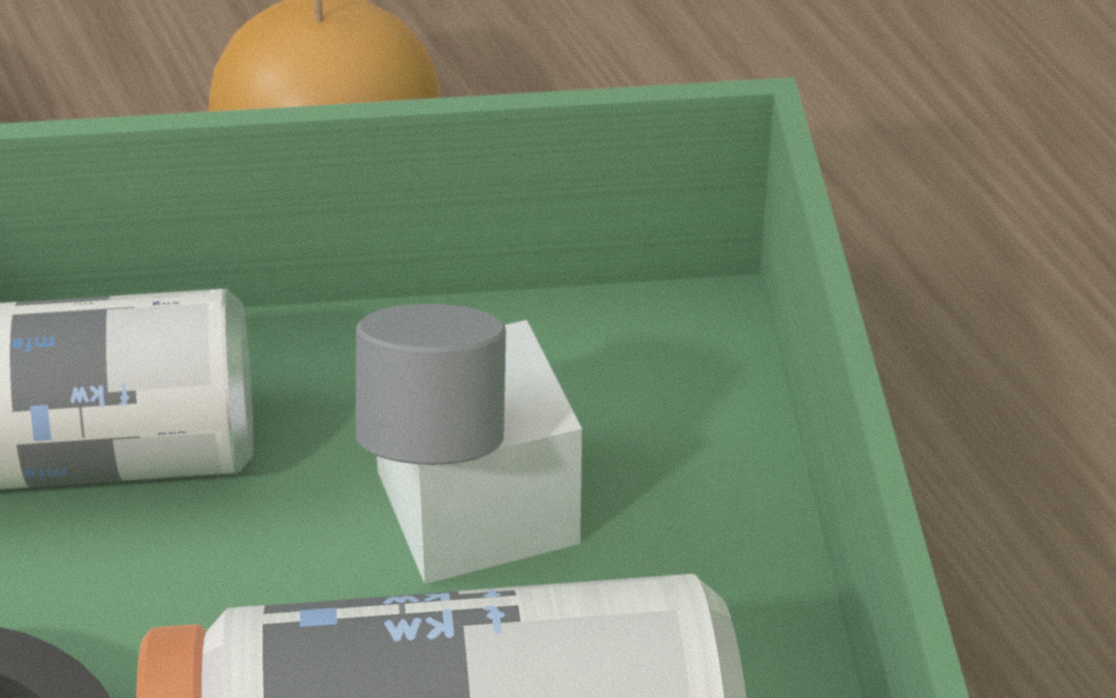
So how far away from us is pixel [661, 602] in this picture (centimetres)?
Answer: 58.8 centimetres.
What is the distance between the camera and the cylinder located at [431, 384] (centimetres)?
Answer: 64.0 centimetres.
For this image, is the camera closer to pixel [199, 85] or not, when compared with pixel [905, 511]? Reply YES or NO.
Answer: NO.
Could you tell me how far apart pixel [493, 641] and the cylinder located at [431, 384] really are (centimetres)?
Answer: 8.8 centimetres.
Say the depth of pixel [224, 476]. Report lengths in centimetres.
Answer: 73.1 centimetres.
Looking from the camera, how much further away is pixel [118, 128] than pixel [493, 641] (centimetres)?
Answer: 15.7 centimetres.
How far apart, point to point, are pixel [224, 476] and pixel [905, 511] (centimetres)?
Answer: 21.3 centimetres.
